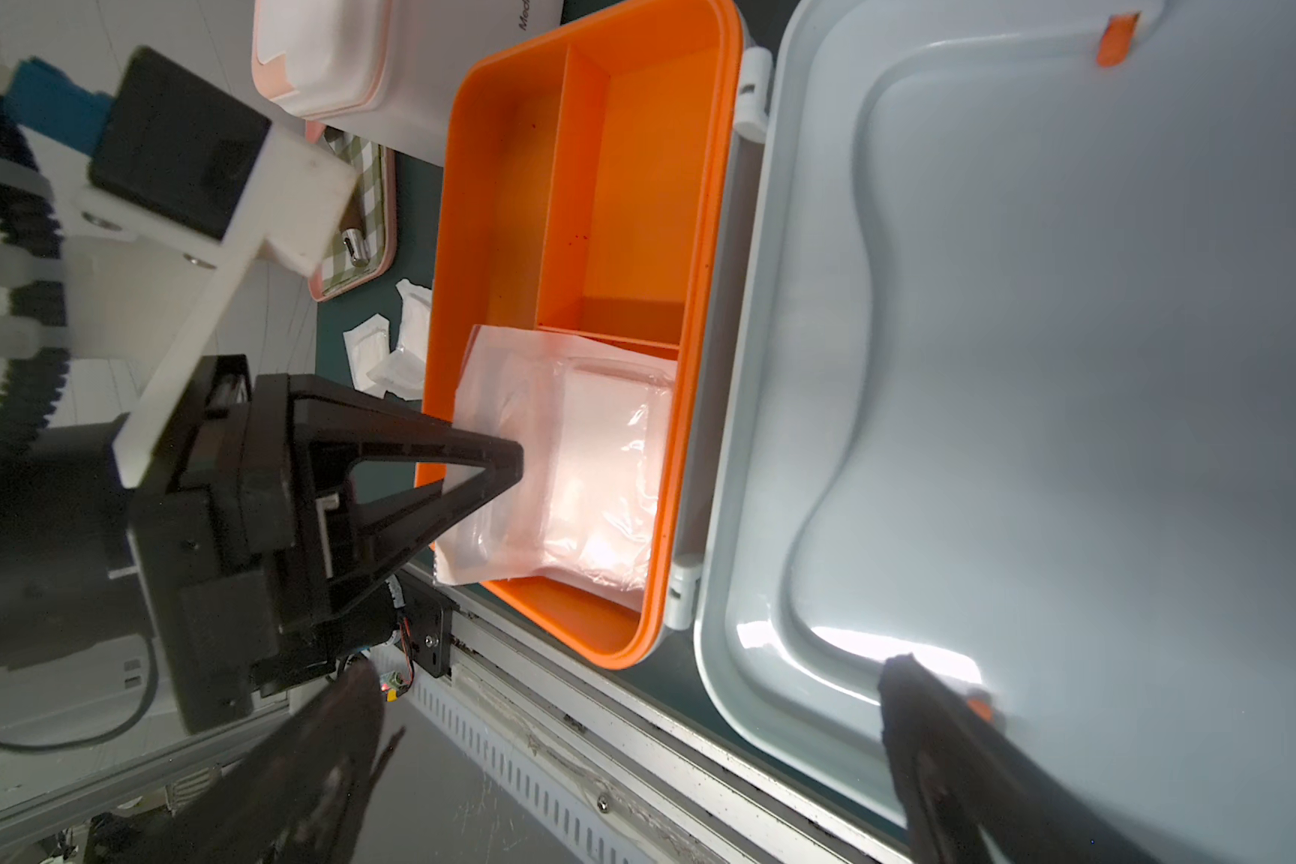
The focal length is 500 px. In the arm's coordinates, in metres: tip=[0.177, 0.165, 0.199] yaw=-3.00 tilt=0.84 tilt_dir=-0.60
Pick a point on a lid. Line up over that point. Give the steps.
Lid: pixel (1026, 459)
Where the gripper would land: (809, 584)
Error right in the picture ≈ 0.058 m
Error up in the picture ≈ 0.040 m
Picture right, in the arm's axes = (cos(yaw), sin(yaw)) = (cos(-3.00), sin(-3.00)) = (-0.990, -0.141)
Picture up, in the arm's axes = (-sin(yaw), cos(yaw)) = (0.141, -0.990)
Move = error right × picture right + error up × picture up = 0.058 × (-0.990, -0.141) + 0.040 × (0.141, -0.990) = (-0.052, -0.048) m
New position = tip + move = (0.177, 0.165) + (-0.052, -0.048) = (0.125, 0.117) m
Length of the move = √((-0.052)² + (-0.048)²) = 0.071 m
Lined up before moving (within 0.02 m)? 0.071 ≥ 0.02, so no
